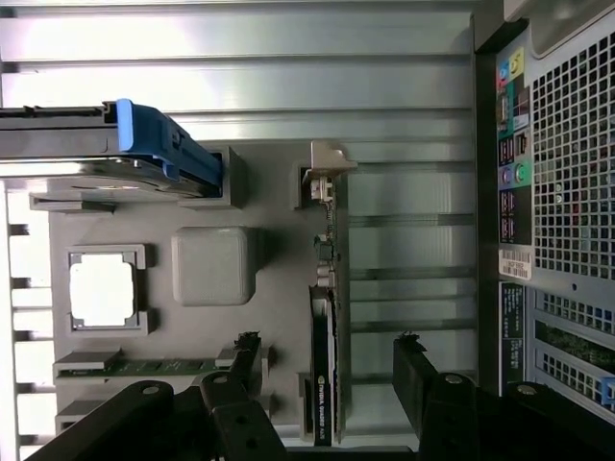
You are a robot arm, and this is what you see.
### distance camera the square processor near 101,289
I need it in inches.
The depth is 10.2in.

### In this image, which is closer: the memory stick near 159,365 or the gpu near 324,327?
Going with the gpu.

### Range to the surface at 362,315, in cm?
28.4cm, roughly.

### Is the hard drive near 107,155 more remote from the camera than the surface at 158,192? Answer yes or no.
No

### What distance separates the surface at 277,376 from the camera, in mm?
Maybe 279mm.

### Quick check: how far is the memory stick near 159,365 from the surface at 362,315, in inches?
That's roughly 5.9in.

